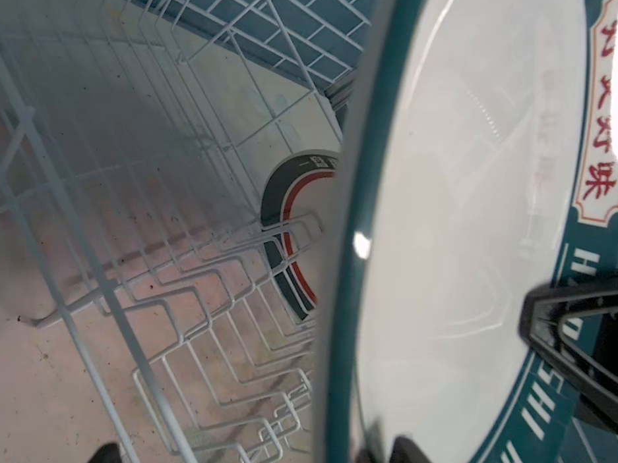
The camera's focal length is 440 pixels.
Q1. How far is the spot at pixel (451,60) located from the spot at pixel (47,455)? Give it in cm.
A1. 27.3

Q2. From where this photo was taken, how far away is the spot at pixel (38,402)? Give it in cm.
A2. 24.6

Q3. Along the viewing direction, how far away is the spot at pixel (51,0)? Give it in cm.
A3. 36.1

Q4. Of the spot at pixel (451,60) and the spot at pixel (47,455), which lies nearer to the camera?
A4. spot at pixel (451,60)

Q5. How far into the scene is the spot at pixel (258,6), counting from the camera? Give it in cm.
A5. 58.7

